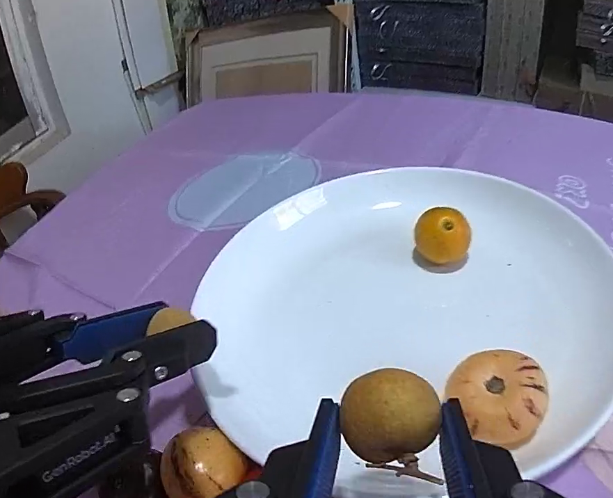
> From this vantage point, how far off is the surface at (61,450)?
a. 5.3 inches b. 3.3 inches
b. 3.3 inches
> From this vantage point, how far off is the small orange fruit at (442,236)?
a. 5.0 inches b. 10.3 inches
b. 10.3 inches
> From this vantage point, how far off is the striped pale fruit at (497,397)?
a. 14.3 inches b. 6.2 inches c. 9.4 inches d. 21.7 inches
b. 6.2 inches
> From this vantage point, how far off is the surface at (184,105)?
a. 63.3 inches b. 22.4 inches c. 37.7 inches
a. 63.3 inches
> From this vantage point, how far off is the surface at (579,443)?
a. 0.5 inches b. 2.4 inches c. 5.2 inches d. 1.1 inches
c. 5.2 inches
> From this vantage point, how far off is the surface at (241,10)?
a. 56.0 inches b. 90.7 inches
a. 56.0 inches
